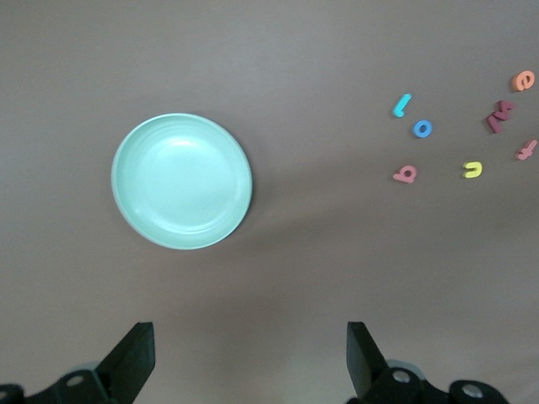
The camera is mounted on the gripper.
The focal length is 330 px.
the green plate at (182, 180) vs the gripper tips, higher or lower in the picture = higher
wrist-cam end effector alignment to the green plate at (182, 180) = left 0.124 metres, up 0.071 metres
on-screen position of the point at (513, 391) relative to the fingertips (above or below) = below
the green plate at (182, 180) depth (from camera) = 0.487 metres
